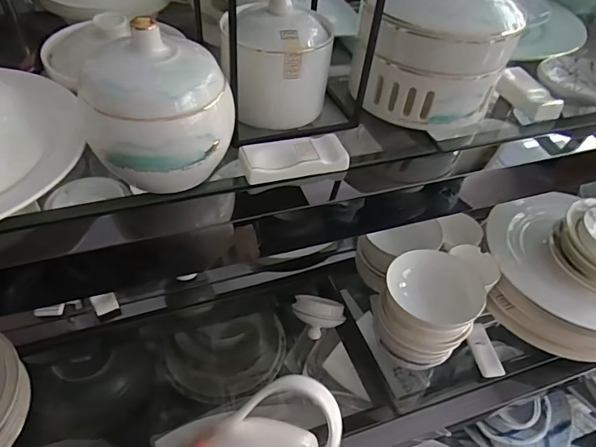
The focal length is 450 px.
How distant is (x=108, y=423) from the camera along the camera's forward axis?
946 mm

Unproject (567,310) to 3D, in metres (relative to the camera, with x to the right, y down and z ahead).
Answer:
(0.367, 0.119, 0.614)

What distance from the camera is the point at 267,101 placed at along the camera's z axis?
38.8 centimetres

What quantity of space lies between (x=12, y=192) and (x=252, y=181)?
6.38 inches

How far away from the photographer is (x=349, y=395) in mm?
892

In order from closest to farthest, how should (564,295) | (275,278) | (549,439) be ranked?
(564,295) < (275,278) < (549,439)

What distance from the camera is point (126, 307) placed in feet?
2.389

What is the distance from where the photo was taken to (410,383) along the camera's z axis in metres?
0.902

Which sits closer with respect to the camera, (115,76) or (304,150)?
(115,76)

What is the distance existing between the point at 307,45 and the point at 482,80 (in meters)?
0.155

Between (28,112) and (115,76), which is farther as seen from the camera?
(28,112)

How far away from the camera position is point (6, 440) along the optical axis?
494 millimetres

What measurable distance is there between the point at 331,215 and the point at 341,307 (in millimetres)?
1451

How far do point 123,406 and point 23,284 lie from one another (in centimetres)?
93.5

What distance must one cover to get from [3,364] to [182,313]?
0.299 metres

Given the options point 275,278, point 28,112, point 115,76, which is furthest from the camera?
point 275,278

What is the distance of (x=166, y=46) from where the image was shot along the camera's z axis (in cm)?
29.3

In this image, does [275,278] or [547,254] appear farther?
[275,278]

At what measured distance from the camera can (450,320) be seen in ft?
1.787

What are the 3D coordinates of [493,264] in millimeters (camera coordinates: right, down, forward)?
(287, 61, 662)

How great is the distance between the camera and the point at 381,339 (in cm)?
59.7

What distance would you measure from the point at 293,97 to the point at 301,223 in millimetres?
1555

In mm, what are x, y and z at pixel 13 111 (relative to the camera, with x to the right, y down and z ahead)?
(-207, -81, 325)
